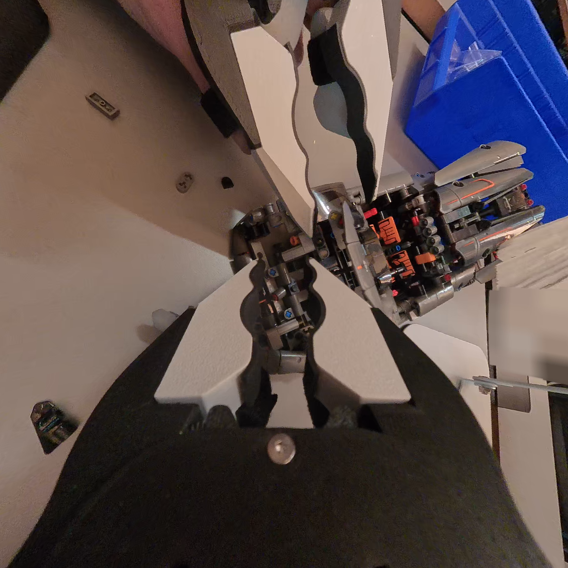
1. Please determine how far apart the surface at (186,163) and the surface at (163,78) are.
0.065 meters
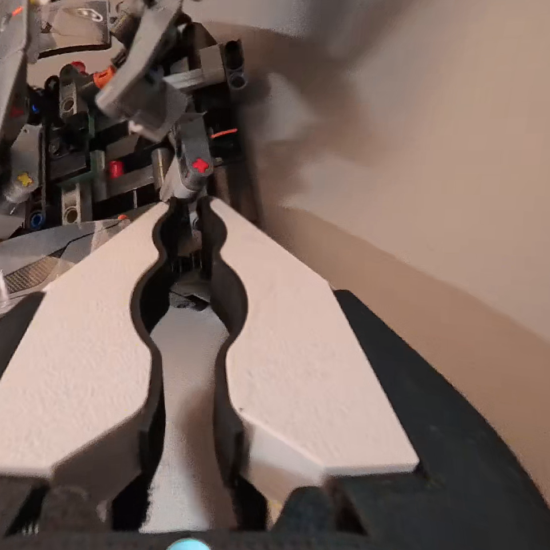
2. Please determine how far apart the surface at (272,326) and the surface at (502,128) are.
0.105 meters
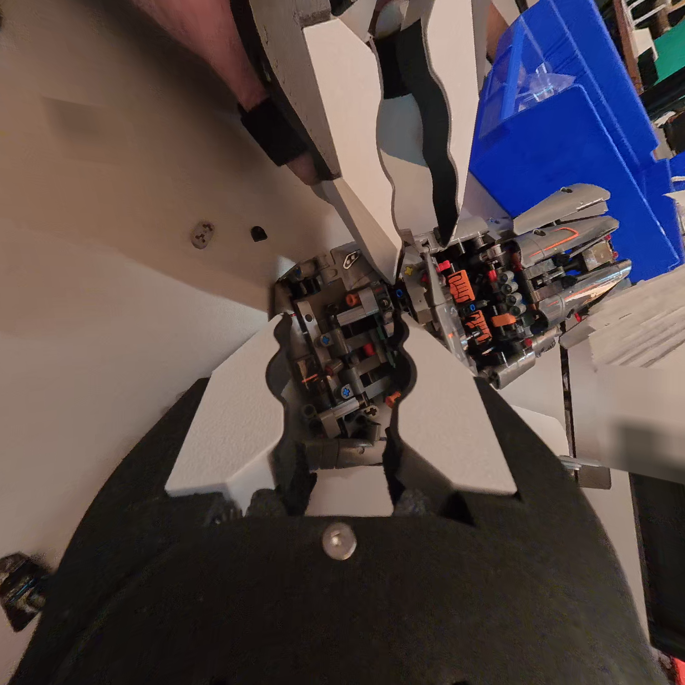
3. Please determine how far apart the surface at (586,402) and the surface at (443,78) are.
0.416 meters
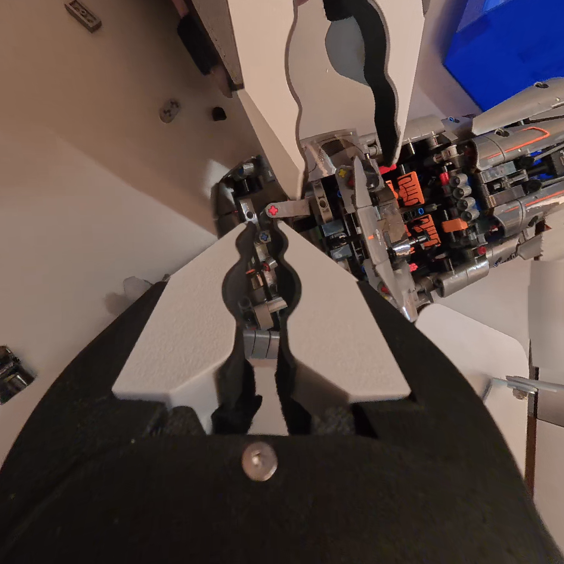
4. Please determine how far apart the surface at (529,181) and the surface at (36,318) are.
0.299 meters
